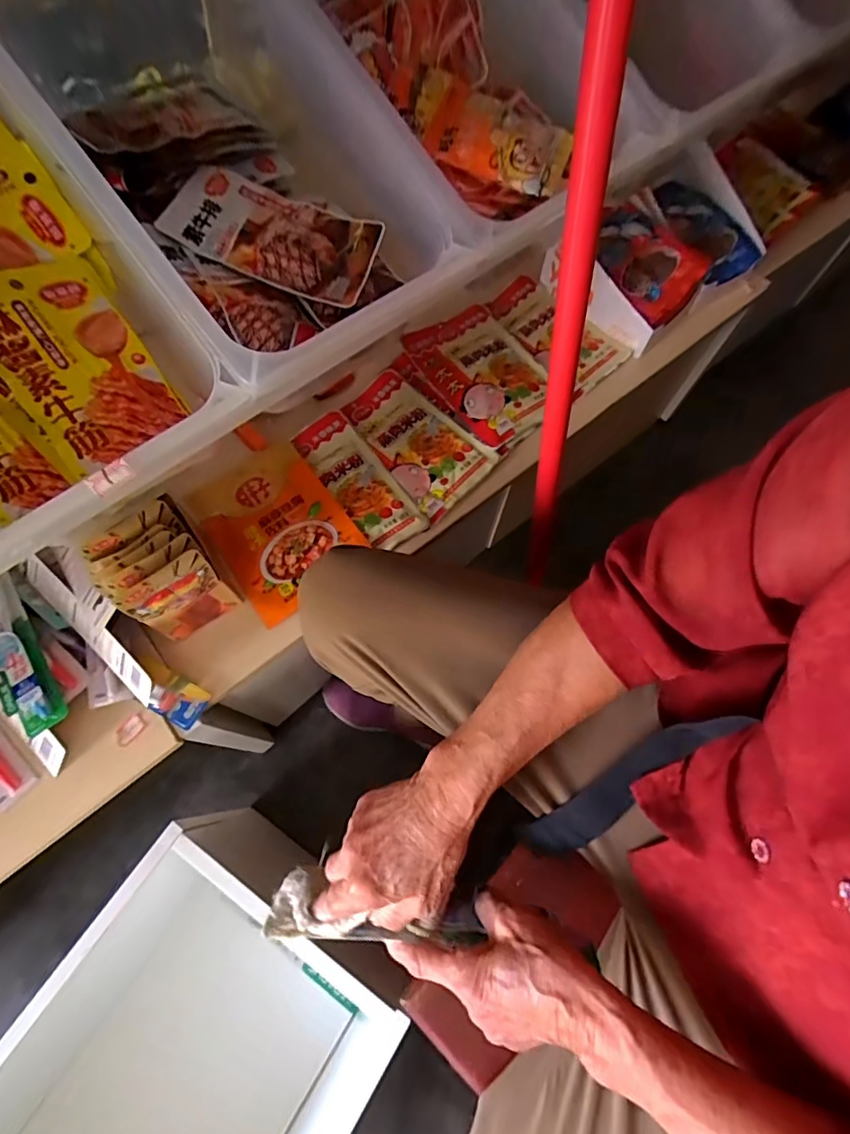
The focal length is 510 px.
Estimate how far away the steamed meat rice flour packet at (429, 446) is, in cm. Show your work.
Endpoints: (366, 388), (467, 493)
Real size ≈ 18.6 cm
Apparent size = √((467 - 366)² + (493 - 388)²) = 146 px
Depth = focal length · real size / apparent size = 510 · 18.6 / 146 = 65.0 cm
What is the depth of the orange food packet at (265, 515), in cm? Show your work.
Endpoints: (198, 489), (295, 612)
Real size ≈ 18.4 cm
Apparent size = √((295 - 198)² + (612 - 489)²) = 157 px
Depth = focal length · real size / apparent size = 510 · 18.4 / 157 = 59.8 cm
